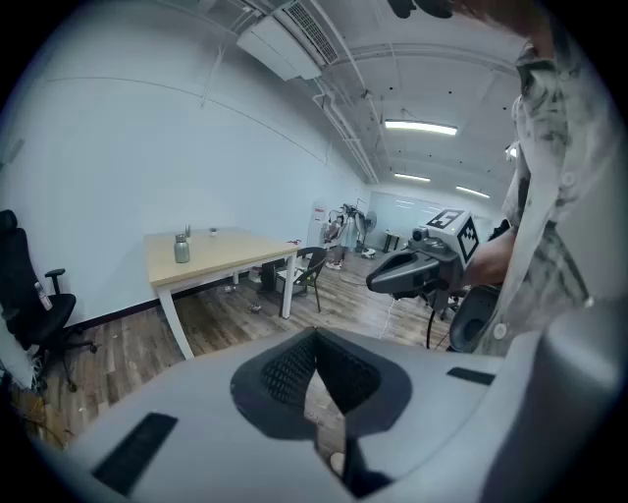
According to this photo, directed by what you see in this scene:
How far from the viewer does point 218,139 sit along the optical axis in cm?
127.6

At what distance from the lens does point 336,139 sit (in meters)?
3.242

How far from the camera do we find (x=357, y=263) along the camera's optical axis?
11.884ft

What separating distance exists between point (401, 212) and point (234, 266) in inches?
248.62

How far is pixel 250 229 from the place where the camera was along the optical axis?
202.9cm

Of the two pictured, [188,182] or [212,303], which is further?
[212,303]

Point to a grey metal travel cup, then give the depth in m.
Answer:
(181, 248), 0.591 m

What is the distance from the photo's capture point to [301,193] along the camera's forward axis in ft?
9.030

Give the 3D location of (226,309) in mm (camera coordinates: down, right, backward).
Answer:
(645, -968, -1433)

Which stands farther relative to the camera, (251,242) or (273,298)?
(273,298)

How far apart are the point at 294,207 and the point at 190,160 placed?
1830 millimetres

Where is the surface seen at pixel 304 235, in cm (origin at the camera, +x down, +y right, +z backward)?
(-35.6, -20.4, -320.2)

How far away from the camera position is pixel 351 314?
1693 mm

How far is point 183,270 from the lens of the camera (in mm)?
550

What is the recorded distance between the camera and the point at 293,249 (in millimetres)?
1211

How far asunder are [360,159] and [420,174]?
313.7 centimetres

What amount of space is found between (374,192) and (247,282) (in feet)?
19.452

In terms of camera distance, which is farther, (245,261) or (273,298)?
(273,298)
